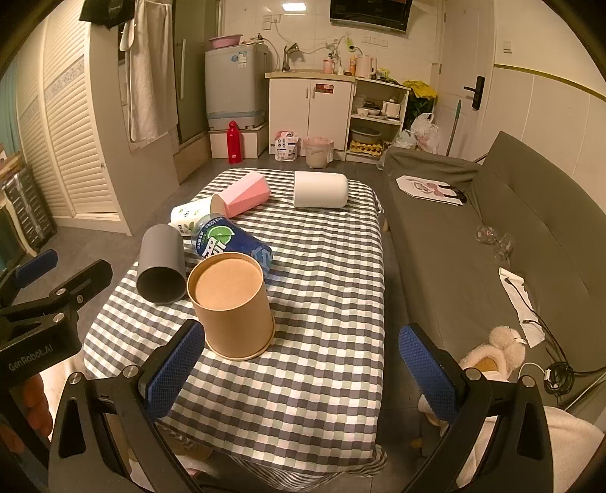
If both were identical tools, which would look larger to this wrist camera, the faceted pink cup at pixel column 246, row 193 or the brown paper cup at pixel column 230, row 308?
the brown paper cup
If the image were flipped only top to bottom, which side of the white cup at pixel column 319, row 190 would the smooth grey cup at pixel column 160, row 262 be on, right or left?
left
